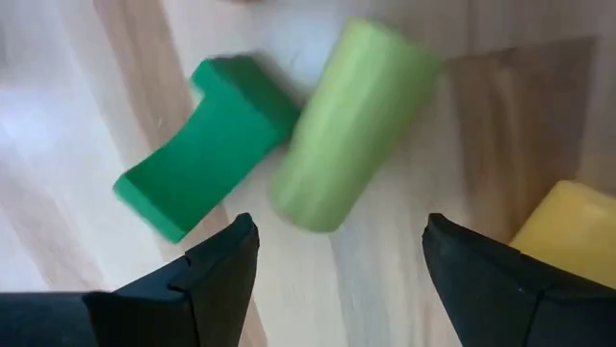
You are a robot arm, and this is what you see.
**Given the wrist camera frame, should the end effector be moved up or down to point directly at the light green cylinder @ [351, 125]?**
Up.

**Given the wrist camera frame, should the end effector be moved up or down to point directly at the green arch block @ [201, 158]?**
Up.

**Is 15 cm more than the distance from the fingertips to the yellow cylinder @ [568, 231]? (yes/no)**
yes

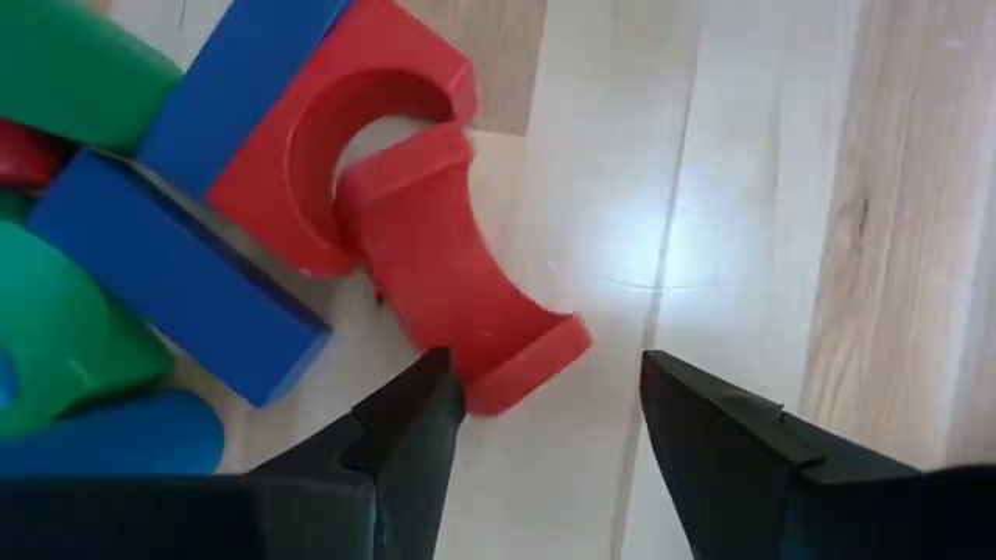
**Given the wrist camera frame, should the end effector be moved up or down to point directly at the red arch @ [336, 140]?**
Up.

**Given the wrist camera frame, should the end effector be moved up or down to point directly at the red curved block @ [459, 288]?**
Up.

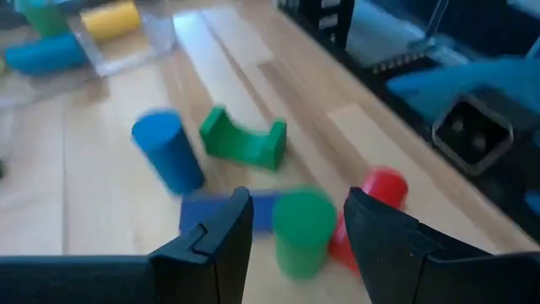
**Given the wrist camera frame, should the end effector be moved up or down to point directly at the green cylinder @ [299, 228]?**
Down.

